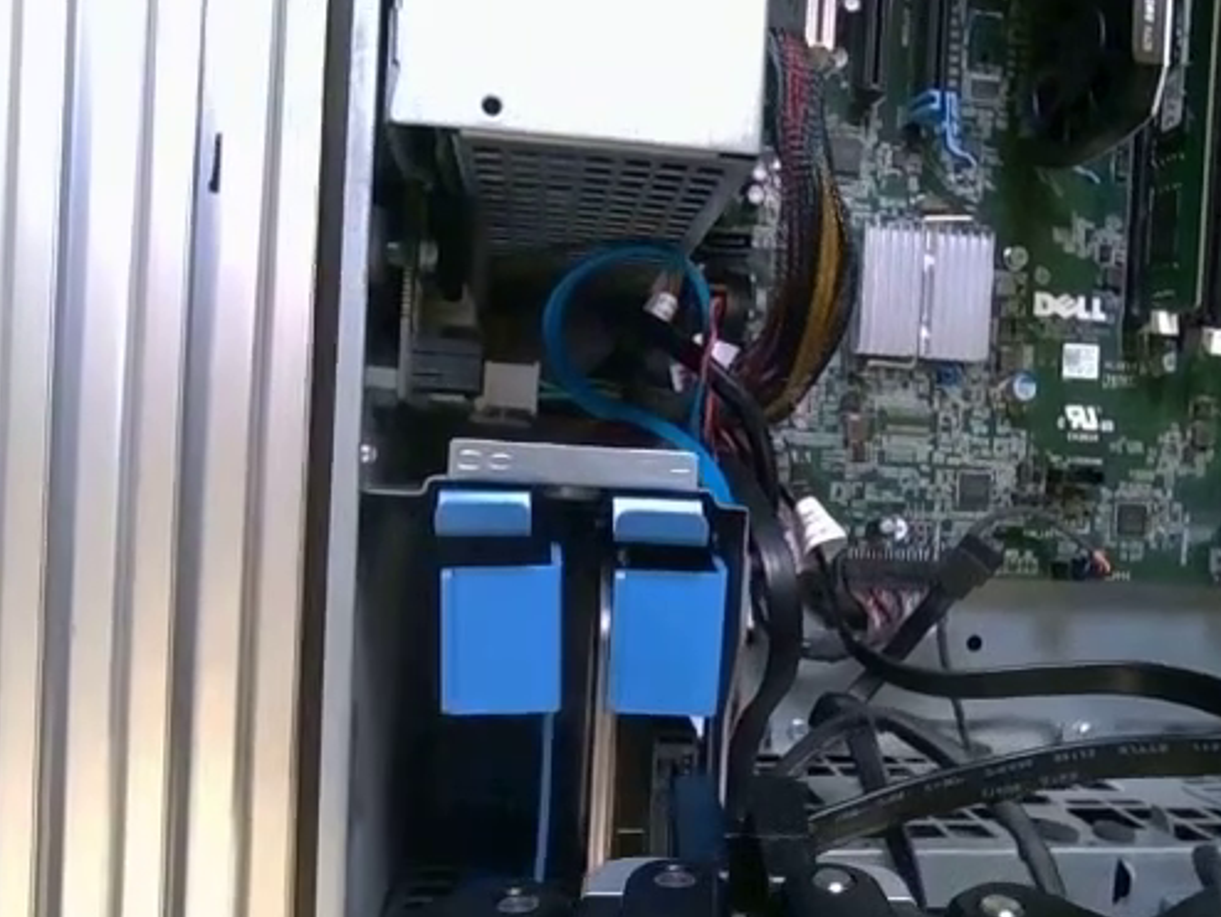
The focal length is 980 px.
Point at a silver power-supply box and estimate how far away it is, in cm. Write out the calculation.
Location: (582, 45)
Edges: (389, 80), (762, 80)
Size in pixels = 762 - 389 = 373 px
Physical size ≈ 6.1 cm
Distance = focal length × physical size / size in pixels = 980 × 6.1 / 373 = 16.0 cm
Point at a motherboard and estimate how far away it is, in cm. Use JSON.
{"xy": [1130, 396], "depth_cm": 32.9}
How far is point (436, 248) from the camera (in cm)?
18.7
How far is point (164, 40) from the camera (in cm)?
30.6
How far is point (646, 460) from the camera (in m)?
0.173
